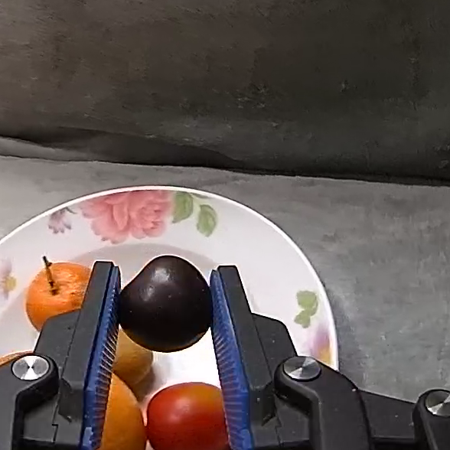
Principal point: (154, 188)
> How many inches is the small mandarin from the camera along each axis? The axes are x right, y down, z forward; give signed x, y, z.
-1.7, 2.3, 7.7
